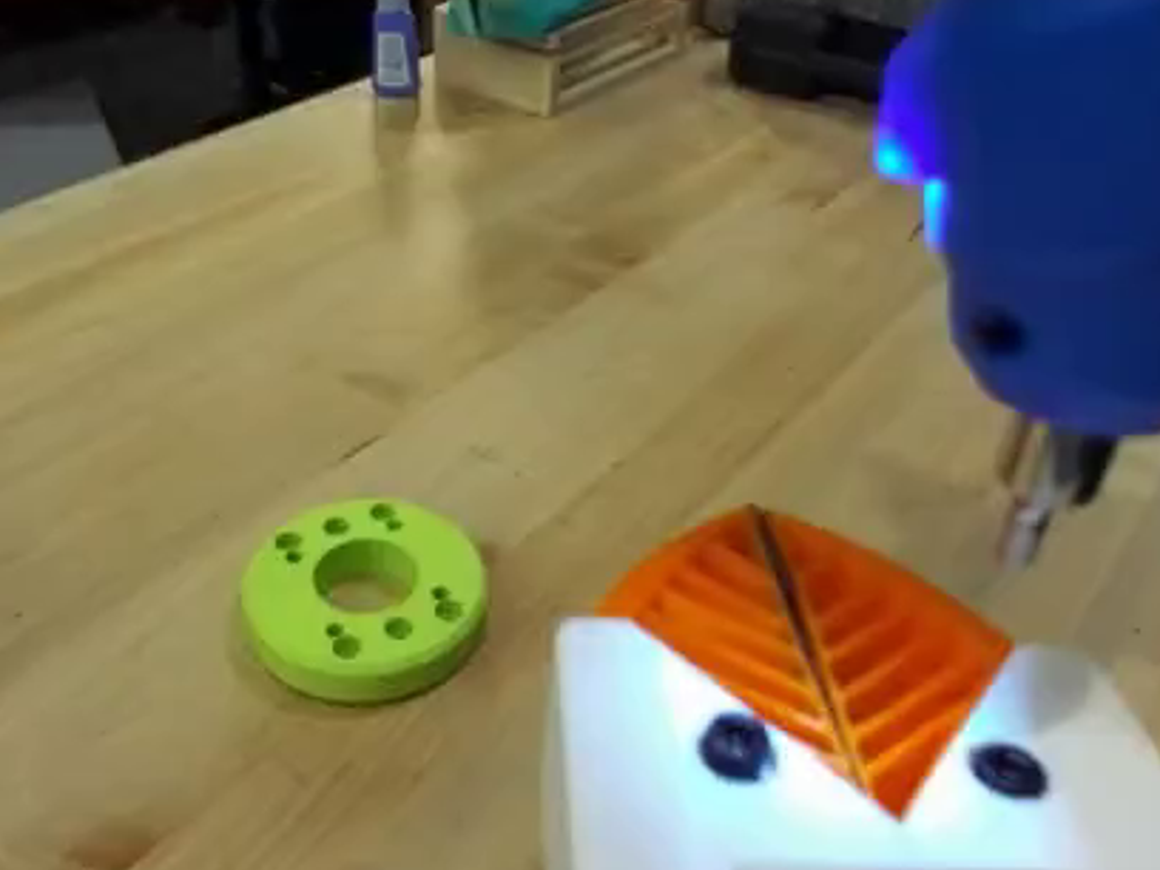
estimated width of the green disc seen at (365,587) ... 8.6 centimeters.
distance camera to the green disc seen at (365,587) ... 39.7 centimeters.
